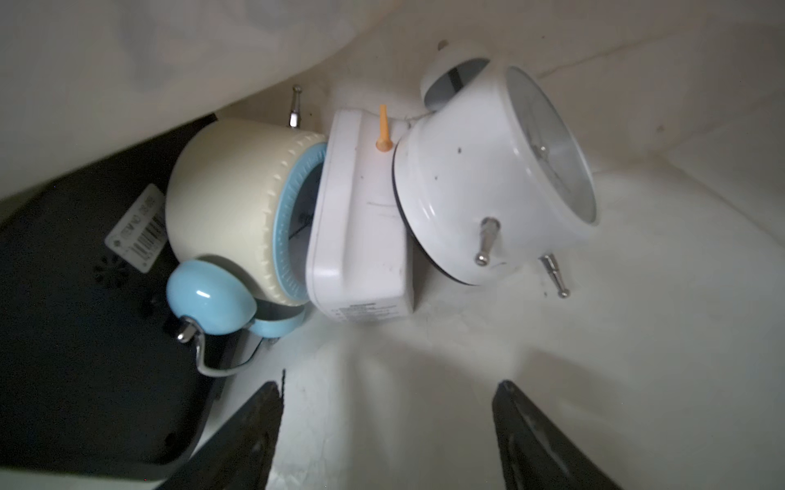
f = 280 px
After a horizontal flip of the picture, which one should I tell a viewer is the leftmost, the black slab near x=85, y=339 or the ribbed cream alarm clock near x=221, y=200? the ribbed cream alarm clock
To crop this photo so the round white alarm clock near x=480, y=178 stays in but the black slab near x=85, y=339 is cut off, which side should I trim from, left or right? left
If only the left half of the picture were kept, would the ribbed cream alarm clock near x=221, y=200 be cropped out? no
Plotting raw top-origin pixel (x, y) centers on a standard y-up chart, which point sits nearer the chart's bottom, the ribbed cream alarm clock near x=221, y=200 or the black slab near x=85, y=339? the ribbed cream alarm clock
